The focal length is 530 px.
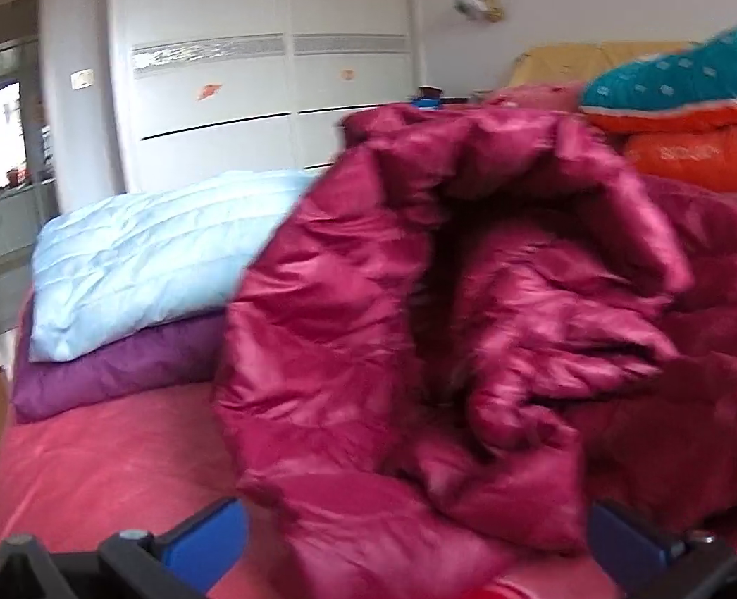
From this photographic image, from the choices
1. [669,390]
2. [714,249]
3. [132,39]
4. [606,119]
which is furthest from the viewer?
[132,39]

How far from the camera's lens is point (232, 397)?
23.8 cm

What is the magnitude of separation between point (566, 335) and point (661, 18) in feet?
6.030

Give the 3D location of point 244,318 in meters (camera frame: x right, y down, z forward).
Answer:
(-0.058, 0.008, 0.244)

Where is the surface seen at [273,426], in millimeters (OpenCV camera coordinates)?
(-45, 58, 238)

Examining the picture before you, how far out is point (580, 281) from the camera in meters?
0.257

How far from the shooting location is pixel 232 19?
1969 mm

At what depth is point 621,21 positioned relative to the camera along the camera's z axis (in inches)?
62.62

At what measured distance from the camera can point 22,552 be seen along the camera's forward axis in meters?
0.073

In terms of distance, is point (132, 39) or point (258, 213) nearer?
point (258, 213)

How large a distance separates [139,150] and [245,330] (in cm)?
200.7

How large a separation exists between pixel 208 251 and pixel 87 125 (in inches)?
83.06

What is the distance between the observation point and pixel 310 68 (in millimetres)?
2175

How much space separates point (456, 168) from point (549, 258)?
6.8cm

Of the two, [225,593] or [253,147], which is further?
[253,147]

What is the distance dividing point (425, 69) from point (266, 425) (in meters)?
2.546

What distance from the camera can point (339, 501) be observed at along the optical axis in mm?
195

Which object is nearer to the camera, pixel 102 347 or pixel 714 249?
pixel 714 249

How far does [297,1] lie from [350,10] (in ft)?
0.839

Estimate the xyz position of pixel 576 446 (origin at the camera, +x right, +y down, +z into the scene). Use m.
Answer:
(0.080, 0.056, 0.188)

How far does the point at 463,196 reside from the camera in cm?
27.6

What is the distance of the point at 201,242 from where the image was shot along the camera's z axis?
378 millimetres

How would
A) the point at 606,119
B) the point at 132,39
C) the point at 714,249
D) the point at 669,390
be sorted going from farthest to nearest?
the point at 132,39 > the point at 606,119 > the point at 714,249 > the point at 669,390
